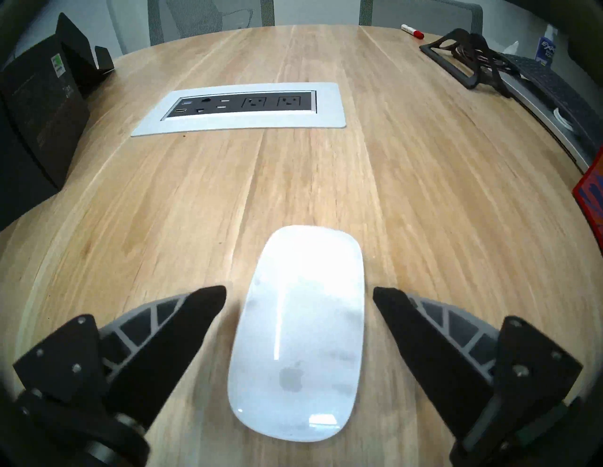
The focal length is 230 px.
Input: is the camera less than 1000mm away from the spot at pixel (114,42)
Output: No.
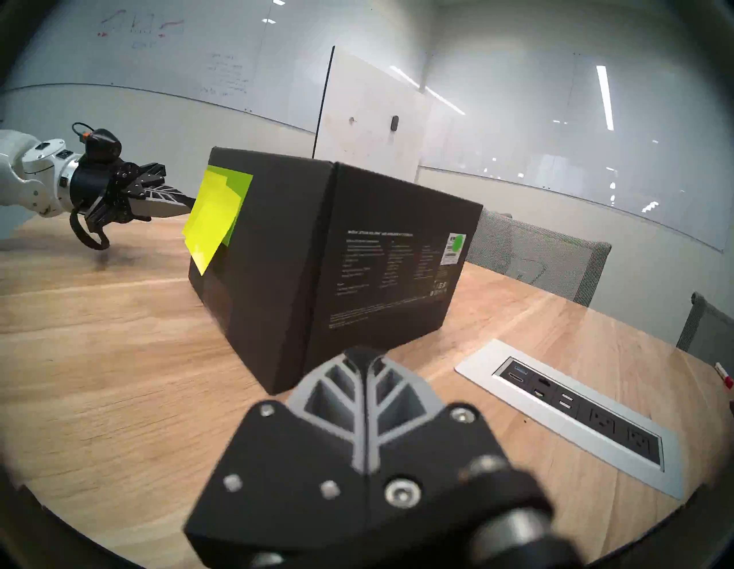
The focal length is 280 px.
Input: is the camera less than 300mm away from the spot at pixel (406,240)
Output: Yes.
